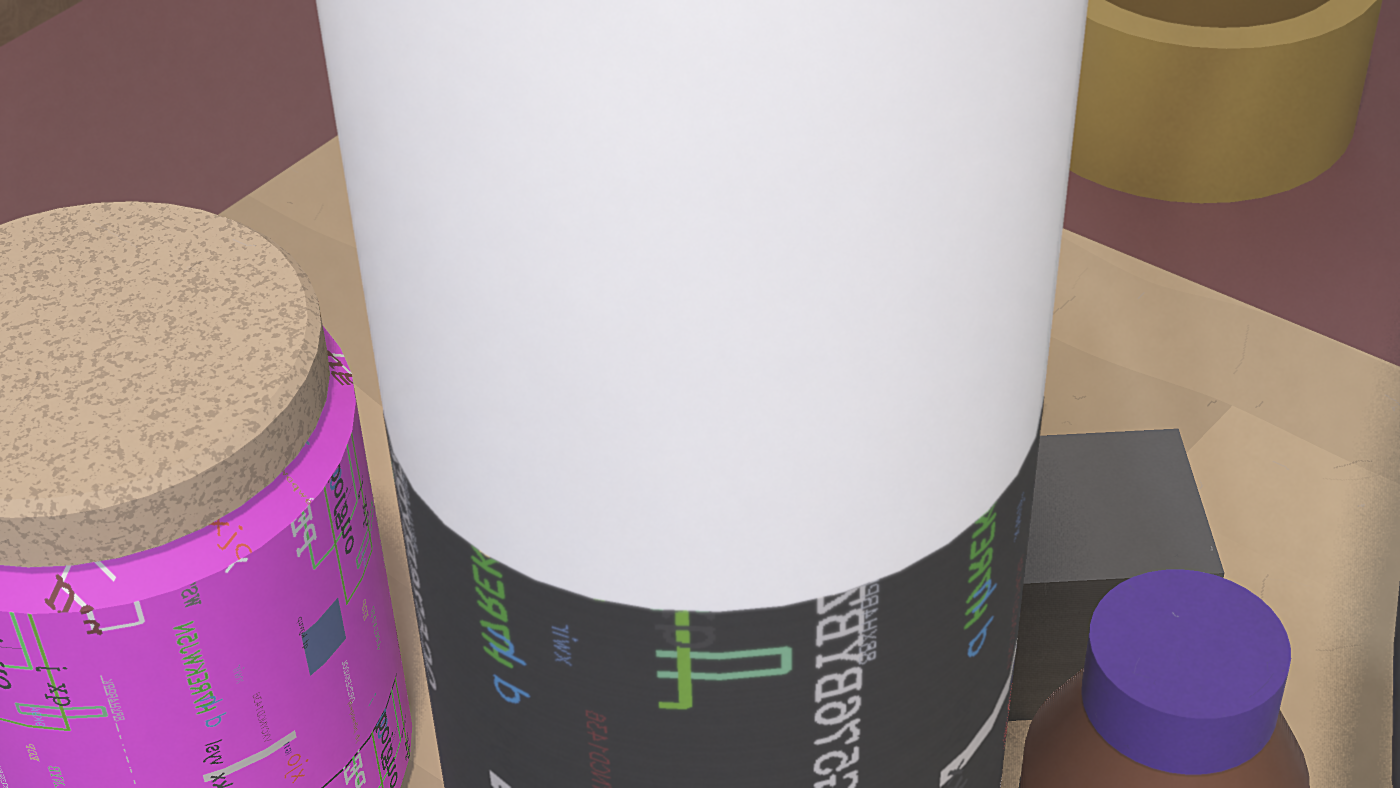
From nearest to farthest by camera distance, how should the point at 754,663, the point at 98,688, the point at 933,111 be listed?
the point at 933,111
the point at 754,663
the point at 98,688

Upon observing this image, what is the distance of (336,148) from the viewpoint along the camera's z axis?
23.50 inches

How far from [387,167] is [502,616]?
0.065 metres

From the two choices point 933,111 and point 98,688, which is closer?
point 933,111

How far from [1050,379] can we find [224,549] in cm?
23.6

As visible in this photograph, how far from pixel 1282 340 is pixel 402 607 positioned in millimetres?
223

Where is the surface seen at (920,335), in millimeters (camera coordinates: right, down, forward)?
(24, -6, 237)

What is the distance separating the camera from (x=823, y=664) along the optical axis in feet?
0.872

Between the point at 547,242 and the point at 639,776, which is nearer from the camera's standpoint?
the point at 547,242

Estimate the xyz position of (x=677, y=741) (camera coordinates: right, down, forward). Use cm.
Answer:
(-0.3, 4.4, 27.3)

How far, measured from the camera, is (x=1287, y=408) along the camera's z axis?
50.9cm

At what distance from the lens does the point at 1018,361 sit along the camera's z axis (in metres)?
0.257

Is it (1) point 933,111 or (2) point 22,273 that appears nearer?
(1) point 933,111

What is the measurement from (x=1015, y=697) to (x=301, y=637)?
0.149 m

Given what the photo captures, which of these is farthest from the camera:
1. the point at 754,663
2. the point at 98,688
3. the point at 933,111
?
the point at 98,688

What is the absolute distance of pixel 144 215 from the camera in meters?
0.385

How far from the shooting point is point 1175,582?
0.335 m

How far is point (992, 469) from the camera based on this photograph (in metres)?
0.263

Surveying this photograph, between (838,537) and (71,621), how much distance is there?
149mm

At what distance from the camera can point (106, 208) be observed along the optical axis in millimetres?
387

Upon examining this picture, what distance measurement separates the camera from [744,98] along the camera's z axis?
20.8 centimetres

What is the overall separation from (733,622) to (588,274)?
0.054 meters

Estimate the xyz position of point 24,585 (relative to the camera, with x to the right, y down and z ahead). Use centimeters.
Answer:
(-10.7, 3.0, 34.2)
